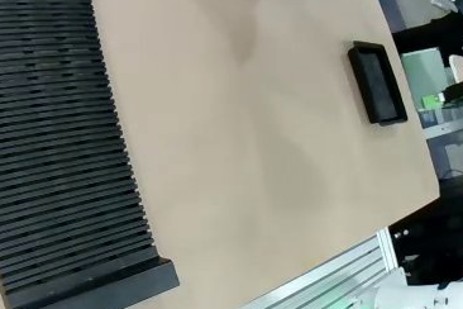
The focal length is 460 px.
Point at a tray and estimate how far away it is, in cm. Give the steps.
Pixel: (377, 81)
Edges: (363, 42), (389, 123)
Size in pixels = sqrt((389 - 363)^2 + (123 - 42)^2) = 85 px
Actual size: about 18.8 cm
Distance = focal length * actual size / size in pixels = 460 * 18.8 / 85 = 101.7 cm
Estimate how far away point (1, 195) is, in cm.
38.4
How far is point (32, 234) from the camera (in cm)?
39.9
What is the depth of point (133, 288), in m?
0.445
